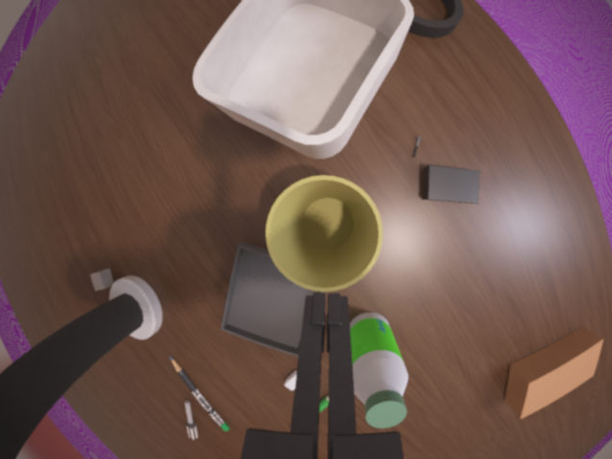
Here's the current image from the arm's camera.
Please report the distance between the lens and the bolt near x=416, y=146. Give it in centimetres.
25.8
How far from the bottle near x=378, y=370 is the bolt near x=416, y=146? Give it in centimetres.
21.9
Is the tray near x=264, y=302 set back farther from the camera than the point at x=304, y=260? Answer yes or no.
yes
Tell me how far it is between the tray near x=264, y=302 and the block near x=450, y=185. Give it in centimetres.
23.8
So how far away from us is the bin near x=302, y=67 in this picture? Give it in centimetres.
26.2
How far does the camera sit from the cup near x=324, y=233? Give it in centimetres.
27.9
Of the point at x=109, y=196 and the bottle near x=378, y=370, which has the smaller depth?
bottle near x=378, y=370
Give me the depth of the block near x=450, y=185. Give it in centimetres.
24.2
